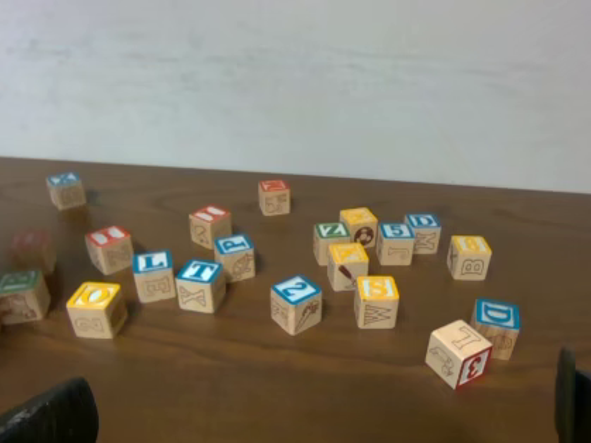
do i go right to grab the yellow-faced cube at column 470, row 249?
Yes.

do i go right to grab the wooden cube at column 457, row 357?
Yes.

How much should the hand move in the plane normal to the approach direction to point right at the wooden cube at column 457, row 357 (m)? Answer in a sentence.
The sideways and vertical offset from the gripper's axis to the wooden cube at column 457, row 357 is 0.087 meters to the right and 0.117 meters down.

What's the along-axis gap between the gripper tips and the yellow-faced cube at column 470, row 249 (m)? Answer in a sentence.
Looking down the gripper's axis, the fingertips are behind the yellow-faced cube at column 470, row 249 by 0.301 meters.

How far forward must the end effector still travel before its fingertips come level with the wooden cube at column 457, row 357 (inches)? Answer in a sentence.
In the pointing direction, the distance still to close between the jaws and the wooden cube at column 457, row 357 is 6.8 inches.

